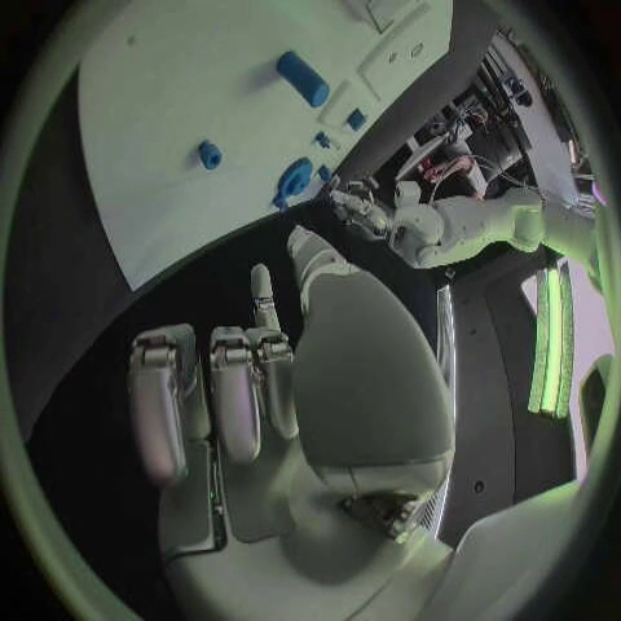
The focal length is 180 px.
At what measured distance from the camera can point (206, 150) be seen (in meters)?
0.090
